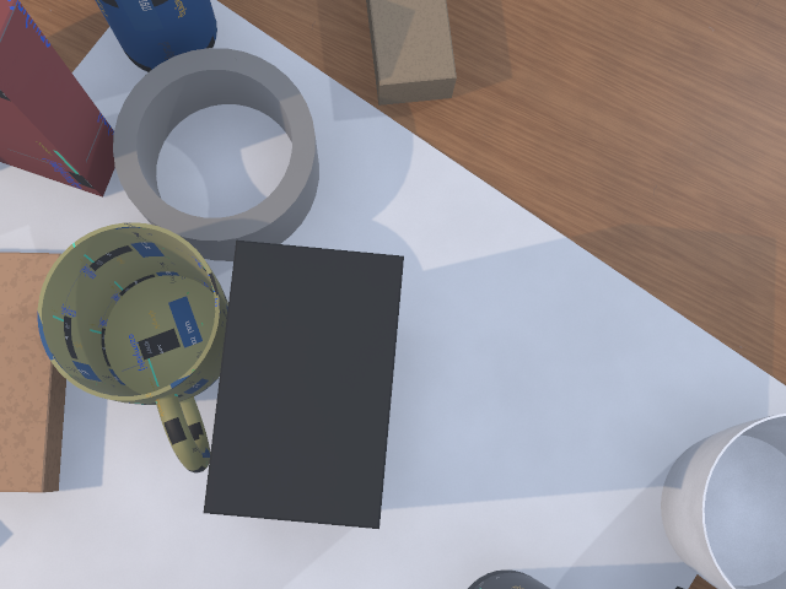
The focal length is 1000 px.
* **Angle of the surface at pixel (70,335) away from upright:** 2 deg
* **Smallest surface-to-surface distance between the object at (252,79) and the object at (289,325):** 0.03 m
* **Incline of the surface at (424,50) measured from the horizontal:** 0 deg
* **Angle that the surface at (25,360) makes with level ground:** 0 deg
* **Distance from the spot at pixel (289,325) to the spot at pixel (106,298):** 0.18 m
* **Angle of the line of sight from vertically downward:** 10 deg
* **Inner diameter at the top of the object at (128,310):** 0.07 m
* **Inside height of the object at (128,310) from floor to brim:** 0.09 m
